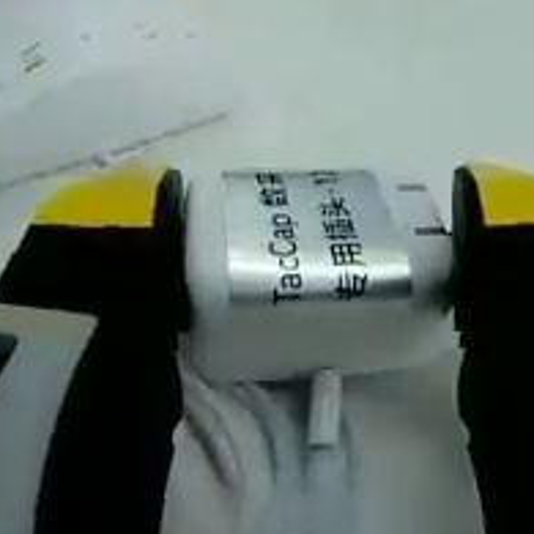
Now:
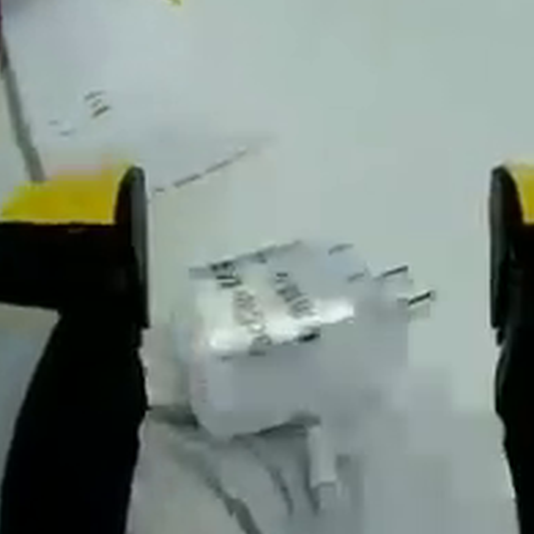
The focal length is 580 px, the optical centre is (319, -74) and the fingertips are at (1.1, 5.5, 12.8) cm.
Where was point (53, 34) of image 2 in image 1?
out of view
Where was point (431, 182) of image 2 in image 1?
[414, 153]
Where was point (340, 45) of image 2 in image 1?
[319, 16]
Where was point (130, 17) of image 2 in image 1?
out of view
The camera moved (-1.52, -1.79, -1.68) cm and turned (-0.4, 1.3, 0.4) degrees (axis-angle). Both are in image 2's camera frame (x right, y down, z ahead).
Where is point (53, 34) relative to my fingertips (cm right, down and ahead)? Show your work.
In image 1: out of view, so can't triangulate
Estimated depth ≈ 26.4 cm
Right of the camera ≈ -13.2 cm
Down from the camera ≈ 5.4 cm
From the fingertips = (right, down, depth) − fingertips = (-13.2, 5.4, 26.4) − (1.1, 5.5, 12.8) = (-14.3, -0.1, 13.6) cm
If I closed now, would that point be between the fingertips? no
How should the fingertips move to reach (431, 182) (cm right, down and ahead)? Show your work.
In image 1: (414, 153)
Lens distortion: too large to triangulate
Estimated depth ≈ 18.8 cm
Right of the camera ≈ 4.0 cm
Down from the camera ≈ 9.0 cm
From the fingertips = (right, down, depth) − fingertips = (4.0, 9.0, 18.8) − (1.1, 5.5, 12.8) = (2.9, 3.5, 6.0) cm
If I closed now, would that point be between the fingertips? no
